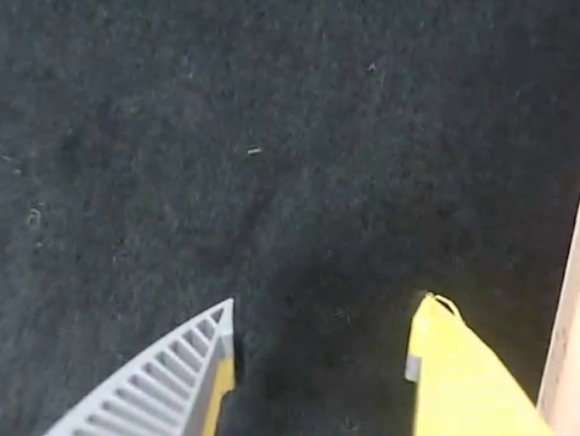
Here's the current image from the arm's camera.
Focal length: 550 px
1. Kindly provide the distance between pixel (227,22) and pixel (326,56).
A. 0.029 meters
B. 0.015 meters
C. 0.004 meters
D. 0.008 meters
A.
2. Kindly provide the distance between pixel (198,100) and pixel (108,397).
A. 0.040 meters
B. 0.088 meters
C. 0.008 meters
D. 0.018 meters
B.
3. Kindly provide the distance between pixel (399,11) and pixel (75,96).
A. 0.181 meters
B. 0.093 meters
B.
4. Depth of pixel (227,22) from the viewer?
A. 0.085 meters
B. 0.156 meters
B.
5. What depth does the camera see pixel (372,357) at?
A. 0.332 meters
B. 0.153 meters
B.
